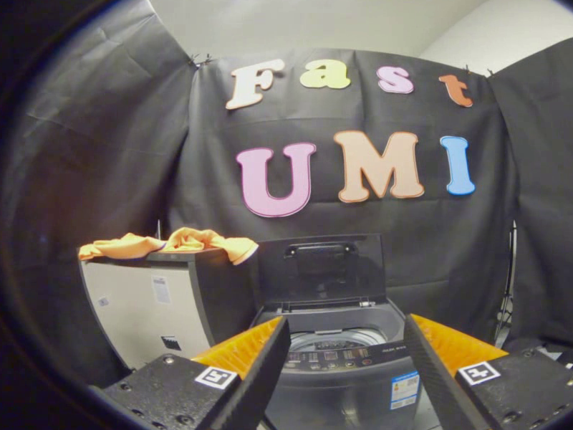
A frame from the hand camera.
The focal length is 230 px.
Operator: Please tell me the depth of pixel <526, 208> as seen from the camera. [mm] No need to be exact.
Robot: 734 millimetres
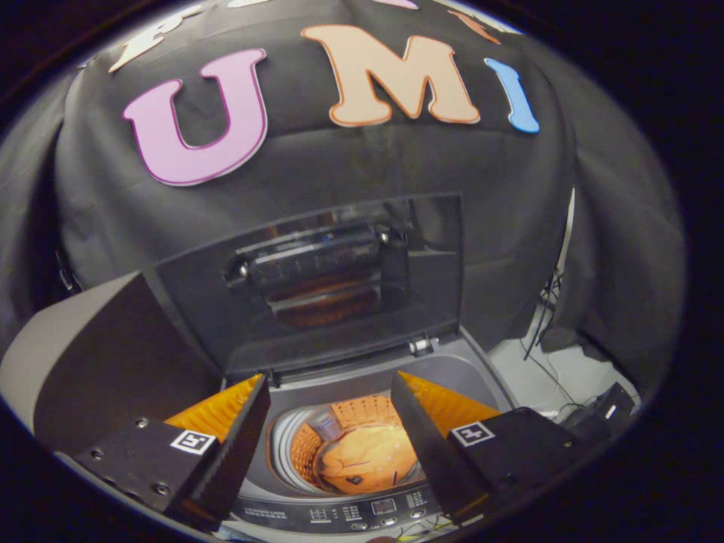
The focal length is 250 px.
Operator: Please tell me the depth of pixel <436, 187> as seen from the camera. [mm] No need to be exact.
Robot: 458 millimetres
